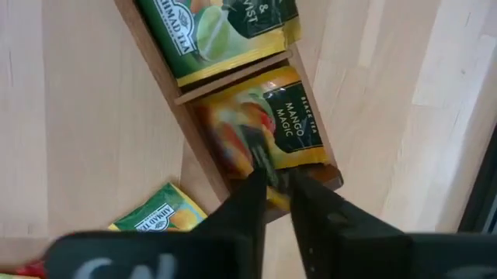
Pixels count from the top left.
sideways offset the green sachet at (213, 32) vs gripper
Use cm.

left 2.8 cm

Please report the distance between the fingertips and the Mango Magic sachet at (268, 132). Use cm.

4.9 cm

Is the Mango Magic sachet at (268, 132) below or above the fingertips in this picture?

above

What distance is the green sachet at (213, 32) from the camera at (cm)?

13.1 cm

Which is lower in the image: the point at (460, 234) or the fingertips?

the point at (460, 234)

